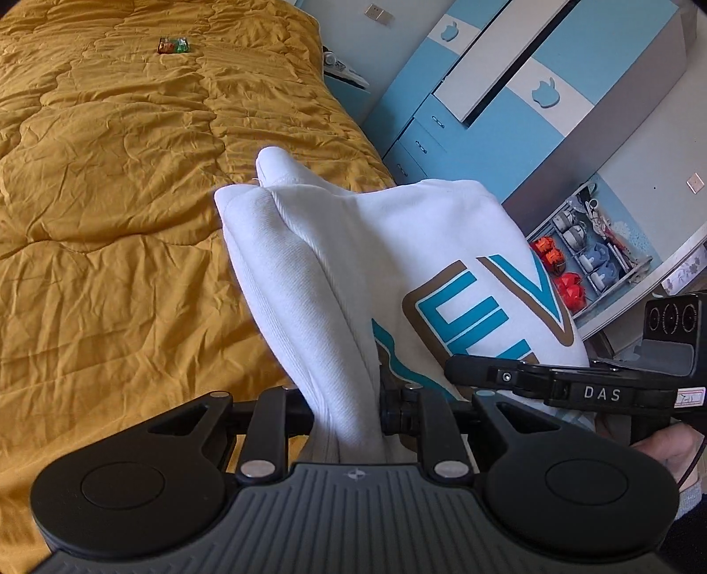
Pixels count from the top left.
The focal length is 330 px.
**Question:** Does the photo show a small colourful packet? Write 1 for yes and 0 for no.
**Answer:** 1

